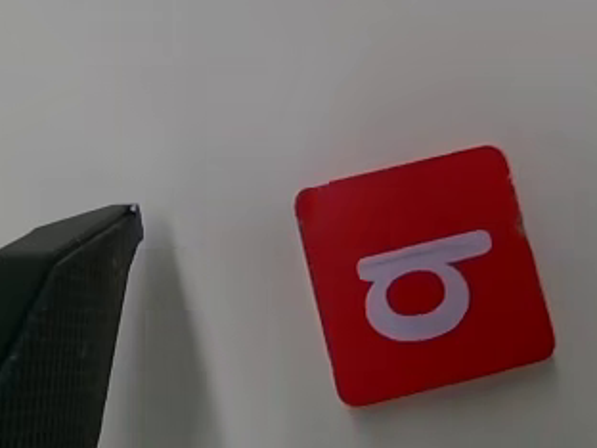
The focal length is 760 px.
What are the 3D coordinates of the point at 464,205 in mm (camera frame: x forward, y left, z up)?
(109, -24, 3)

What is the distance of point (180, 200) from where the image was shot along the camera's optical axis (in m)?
0.129

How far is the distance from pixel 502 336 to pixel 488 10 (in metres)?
0.060

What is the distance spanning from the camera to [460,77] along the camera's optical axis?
0.131m

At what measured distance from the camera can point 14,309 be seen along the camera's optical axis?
0.069 m

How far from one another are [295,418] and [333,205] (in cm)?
3.5

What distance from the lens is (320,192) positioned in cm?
11.0

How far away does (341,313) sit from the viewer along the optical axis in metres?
0.109

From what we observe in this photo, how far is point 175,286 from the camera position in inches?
4.93

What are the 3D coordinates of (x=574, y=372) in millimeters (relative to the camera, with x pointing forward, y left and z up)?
(120, -44, -23)

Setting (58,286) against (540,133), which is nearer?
(58,286)

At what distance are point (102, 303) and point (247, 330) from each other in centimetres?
3.8

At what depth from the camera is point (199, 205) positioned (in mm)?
129

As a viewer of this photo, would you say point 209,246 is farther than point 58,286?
Yes

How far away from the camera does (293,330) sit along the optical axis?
12.2 centimetres

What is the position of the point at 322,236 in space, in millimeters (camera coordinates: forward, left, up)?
(110, -3, -2)

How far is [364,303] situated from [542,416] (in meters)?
0.036

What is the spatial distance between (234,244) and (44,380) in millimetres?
58

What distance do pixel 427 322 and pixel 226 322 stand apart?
0.034m

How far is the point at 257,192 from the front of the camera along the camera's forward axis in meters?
0.129
